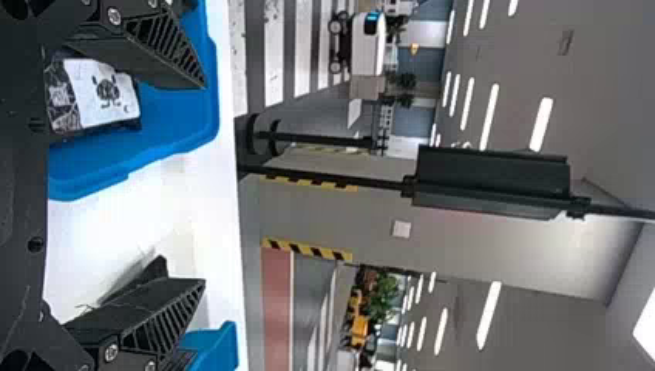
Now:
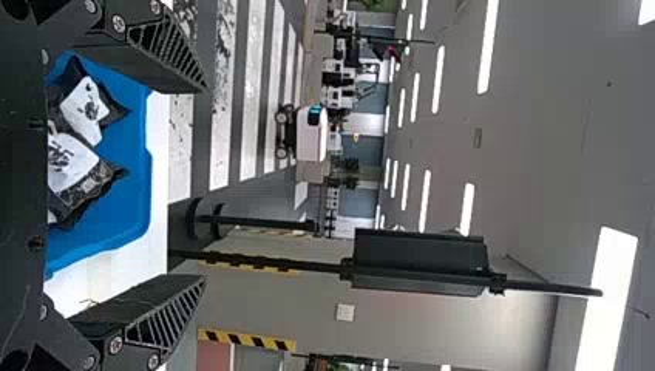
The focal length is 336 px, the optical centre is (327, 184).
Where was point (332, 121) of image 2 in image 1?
[389, 30]
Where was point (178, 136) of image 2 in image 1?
[232, 48]
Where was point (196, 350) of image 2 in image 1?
[261, 256]
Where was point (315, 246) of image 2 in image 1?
[375, 163]
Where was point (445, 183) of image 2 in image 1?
[516, 98]
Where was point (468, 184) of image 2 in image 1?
[545, 99]
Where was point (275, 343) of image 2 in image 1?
[333, 254]
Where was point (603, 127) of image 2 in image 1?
out of view
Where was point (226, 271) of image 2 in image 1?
[285, 186]
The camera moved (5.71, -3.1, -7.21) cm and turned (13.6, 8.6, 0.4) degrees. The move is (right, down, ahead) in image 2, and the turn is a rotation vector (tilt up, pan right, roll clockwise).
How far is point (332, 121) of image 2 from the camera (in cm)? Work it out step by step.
Match in image 1: (389, 30)
Lens distortion: small
Corrected for the turn = (389, 30) rotated by (-13.6, -8.6, -0.4) degrees = (334, 120)
Disparity in x = 334 − 332 = 2 px, too small to triangulate
Estimated depth ≈ 1003.9 cm
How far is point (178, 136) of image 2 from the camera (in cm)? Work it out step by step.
Match in image 1: (232, 48)
Lens distortion: small
Corrected for the turn = (232, 48) rotated by (-13.6, -8.6, -0.4) degrees = (182, 130)
Disparity in y = 130 − 136 = -6 px, too small to triangulate
Estimated depth ≈ 213.0 cm
